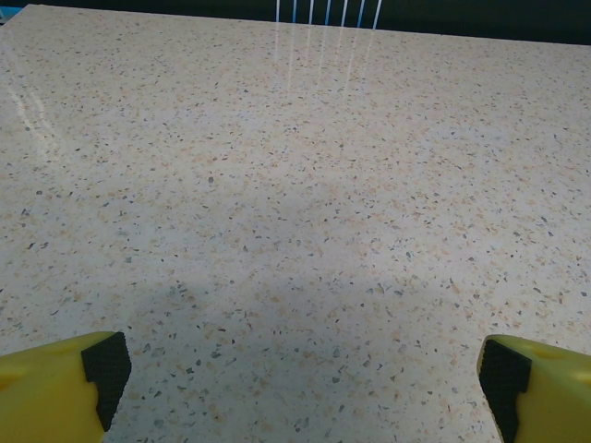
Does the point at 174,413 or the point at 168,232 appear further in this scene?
the point at 168,232

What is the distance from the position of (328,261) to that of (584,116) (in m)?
0.281

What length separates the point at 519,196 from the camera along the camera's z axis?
237 millimetres

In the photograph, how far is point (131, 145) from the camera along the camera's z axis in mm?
241

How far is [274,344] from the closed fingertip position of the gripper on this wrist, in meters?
0.073

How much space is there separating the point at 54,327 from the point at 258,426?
0.101 metres

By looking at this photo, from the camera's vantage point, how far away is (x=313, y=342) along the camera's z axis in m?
0.164

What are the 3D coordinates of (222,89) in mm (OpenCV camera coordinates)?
(-60, -107, 291)

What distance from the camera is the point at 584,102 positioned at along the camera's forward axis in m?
0.322

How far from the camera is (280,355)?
0.522 feet

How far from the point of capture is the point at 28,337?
156 millimetres

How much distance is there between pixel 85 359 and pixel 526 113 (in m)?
0.353

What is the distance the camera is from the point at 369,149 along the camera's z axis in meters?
0.256

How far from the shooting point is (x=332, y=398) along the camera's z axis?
149 mm

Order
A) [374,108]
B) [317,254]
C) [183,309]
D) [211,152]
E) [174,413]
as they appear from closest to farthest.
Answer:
[174,413], [183,309], [317,254], [211,152], [374,108]

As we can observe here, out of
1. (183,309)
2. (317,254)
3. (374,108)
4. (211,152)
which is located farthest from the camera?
(374,108)

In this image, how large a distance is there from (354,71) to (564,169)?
0.610ft

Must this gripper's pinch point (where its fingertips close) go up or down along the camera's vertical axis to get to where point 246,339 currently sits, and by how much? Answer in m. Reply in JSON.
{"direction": "down", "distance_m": 0.019}

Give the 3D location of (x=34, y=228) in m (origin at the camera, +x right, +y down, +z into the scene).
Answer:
(-0.141, 0.004, 0.193)

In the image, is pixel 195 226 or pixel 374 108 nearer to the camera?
pixel 195 226

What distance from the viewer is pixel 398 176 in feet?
0.787

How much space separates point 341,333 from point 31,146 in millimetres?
229

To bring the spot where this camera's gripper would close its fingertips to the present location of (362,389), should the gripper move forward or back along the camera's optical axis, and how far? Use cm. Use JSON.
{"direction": "forward", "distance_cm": 6.0}

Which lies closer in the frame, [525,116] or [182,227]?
[182,227]

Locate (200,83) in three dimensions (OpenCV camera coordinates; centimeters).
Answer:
(-7.8, -11.3, 29.5)

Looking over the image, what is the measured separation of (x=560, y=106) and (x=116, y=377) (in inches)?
15.17

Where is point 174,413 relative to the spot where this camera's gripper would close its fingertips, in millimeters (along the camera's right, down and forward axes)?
(-49, 42, 49)
